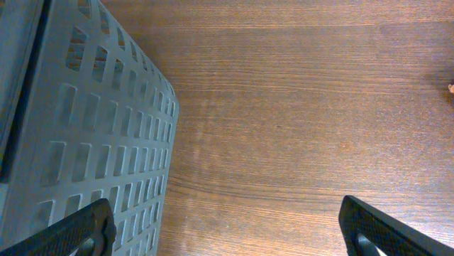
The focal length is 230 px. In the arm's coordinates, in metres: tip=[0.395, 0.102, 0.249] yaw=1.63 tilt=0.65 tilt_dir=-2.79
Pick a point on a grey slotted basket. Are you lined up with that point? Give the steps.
Grey slotted basket: at (95, 142)
Going straight down, the gripper lands at: (263, 178)
Gap right in the image ≈ -0.114 m
Gap up in the image ≈ 0.035 m
Image right, in the arm's axes = (cos(yaw), sin(yaw)) = (cos(1.63), sin(1.63)) = (-0.059, 0.998)
Image up, in the arm's axes = (-sin(yaw), cos(yaw)) = (-0.998, -0.059)
Move = gap right × image right + gap up × image up = -0.114 × (-0.059, 0.998) + 0.035 × (-0.998, -0.059) = (-0.028, -0.116) m
Goal = tip + move = (0.395, 0.102) + (-0.028, -0.116) = (0.367, -0.014) m
Distance to move = √((-0.028)² + (-0.116)²) = 0.119 m
Lined up (within 0.02 m)? 0.119 ≥ 0.02, so no
